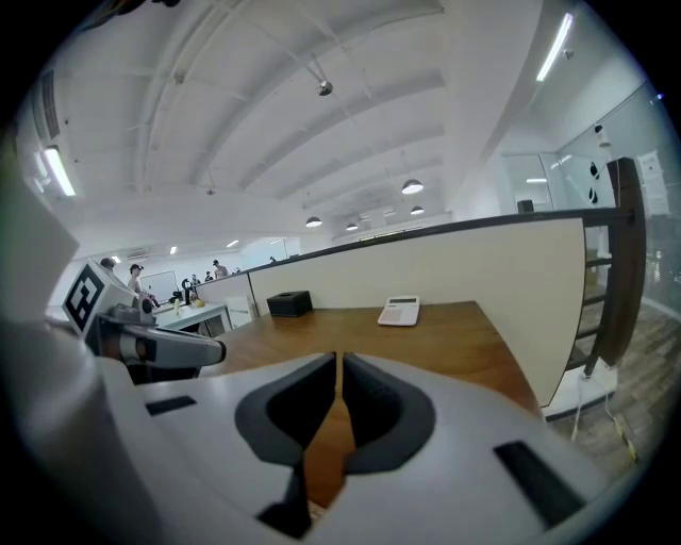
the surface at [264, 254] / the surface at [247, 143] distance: 3.50 metres
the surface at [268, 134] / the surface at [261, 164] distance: 0.91 metres
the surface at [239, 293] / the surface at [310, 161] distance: 3.74 metres
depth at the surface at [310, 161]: 3.49 metres
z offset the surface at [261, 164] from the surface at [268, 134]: 0.76 metres
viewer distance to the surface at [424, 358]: 0.29 metres
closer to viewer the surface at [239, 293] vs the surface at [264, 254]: The surface at [239, 293]
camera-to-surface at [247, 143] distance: 2.45 metres
